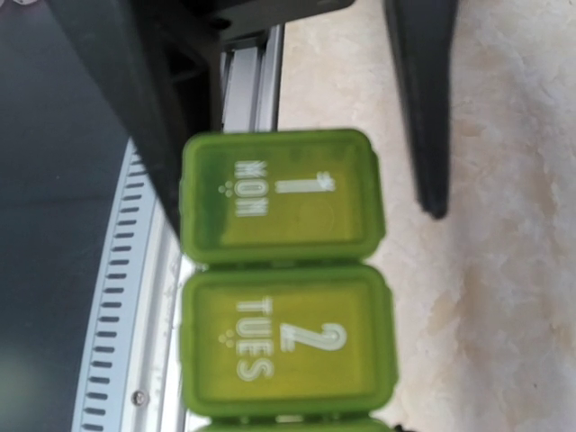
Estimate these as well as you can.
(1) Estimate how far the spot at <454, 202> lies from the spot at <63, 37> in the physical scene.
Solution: 0.472 m.
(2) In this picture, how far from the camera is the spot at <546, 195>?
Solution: 0.273 m.
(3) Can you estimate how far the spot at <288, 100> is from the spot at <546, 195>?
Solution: 0.204 m.
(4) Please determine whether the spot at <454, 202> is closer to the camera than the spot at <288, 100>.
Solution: Yep.
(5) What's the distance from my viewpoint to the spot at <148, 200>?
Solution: 0.349 m.
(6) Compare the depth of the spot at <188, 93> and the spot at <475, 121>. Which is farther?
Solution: The spot at <475, 121>.
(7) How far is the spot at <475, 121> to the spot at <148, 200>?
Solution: 0.252 m.
